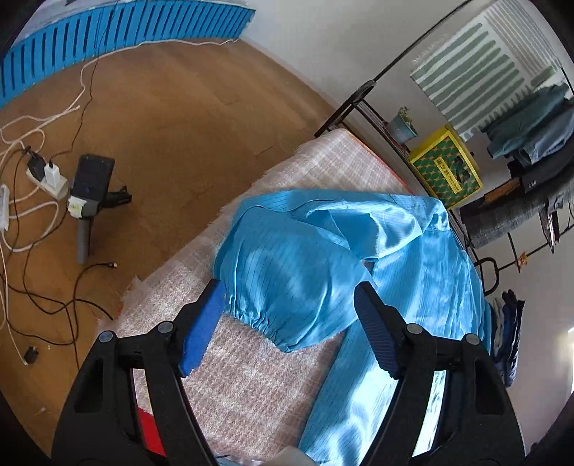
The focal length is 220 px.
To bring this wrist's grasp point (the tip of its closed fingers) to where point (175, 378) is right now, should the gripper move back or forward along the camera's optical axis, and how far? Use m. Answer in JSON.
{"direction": "back", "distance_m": 0.083}

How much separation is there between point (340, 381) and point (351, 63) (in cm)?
143.4

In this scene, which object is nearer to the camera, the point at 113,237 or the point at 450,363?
the point at 450,363

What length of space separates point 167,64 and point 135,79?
8.34 inches

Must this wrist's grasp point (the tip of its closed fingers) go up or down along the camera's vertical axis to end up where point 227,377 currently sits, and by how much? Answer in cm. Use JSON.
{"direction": "down", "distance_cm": 10.0}

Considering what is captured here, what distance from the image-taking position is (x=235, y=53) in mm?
1023

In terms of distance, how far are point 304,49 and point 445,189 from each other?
3.829ft

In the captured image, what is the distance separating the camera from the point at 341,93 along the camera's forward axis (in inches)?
46.05

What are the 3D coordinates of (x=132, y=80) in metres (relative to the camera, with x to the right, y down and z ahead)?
(-0.612, -0.583, 0.564)

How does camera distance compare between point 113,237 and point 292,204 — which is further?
point 113,237

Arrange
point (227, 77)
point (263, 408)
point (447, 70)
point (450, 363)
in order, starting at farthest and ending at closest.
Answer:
1. point (227, 77)
2. point (447, 70)
3. point (263, 408)
4. point (450, 363)

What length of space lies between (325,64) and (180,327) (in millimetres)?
1488

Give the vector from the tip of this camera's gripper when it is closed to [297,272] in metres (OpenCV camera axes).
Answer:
(0.008, 0.003, 0.054)

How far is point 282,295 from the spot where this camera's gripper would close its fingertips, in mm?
52

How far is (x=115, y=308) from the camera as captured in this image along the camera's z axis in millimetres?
325

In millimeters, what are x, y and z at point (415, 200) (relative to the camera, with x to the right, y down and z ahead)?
(301, -65, 460)

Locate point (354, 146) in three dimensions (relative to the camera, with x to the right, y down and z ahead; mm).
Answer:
(159, -194, 490)

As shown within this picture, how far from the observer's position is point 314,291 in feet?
0.582

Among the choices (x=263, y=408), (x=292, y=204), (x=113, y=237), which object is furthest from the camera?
(x=113, y=237)

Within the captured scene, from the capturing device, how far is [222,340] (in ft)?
0.585

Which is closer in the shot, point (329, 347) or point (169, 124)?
point (329, 347)

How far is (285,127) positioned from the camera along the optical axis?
88.1 cm

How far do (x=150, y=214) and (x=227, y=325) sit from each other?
39.3 centimetres

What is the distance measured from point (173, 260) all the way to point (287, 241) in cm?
11.5

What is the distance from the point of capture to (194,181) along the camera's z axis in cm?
55.0

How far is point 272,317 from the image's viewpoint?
0.178 metres

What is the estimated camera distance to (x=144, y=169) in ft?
1.579
